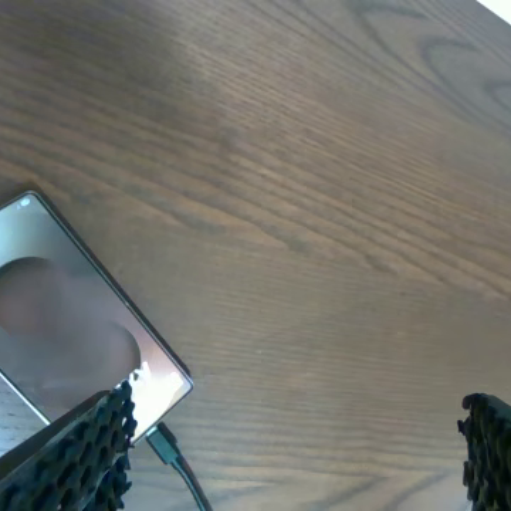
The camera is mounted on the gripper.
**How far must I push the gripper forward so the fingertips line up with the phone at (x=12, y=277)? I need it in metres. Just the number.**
0.164

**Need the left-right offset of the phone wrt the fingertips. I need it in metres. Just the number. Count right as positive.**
-0.174

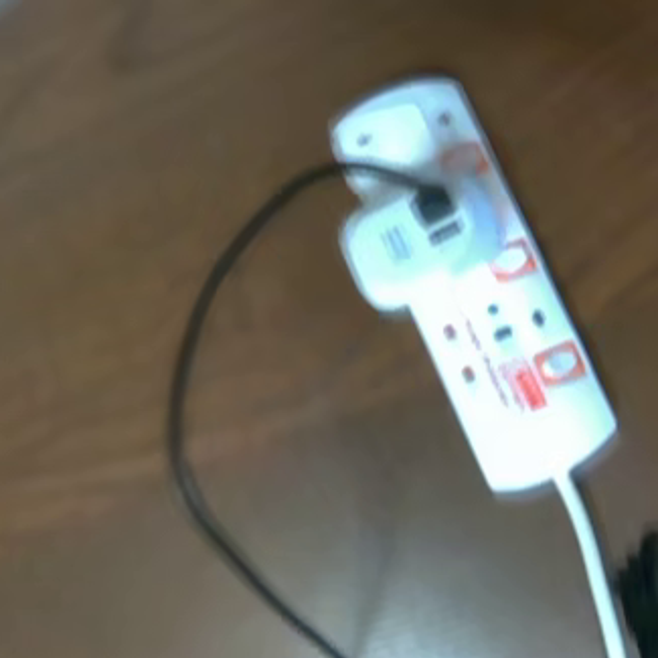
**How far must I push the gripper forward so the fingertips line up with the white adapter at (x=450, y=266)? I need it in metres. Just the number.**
0.210

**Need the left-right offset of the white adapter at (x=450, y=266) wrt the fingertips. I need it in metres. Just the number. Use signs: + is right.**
+0.076

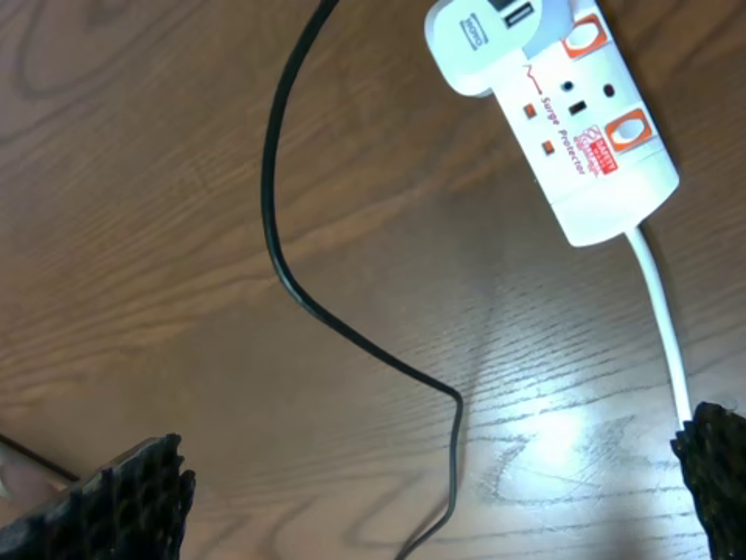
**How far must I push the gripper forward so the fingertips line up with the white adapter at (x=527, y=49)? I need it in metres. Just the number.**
0.190

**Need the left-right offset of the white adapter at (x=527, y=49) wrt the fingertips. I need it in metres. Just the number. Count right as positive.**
+0.053

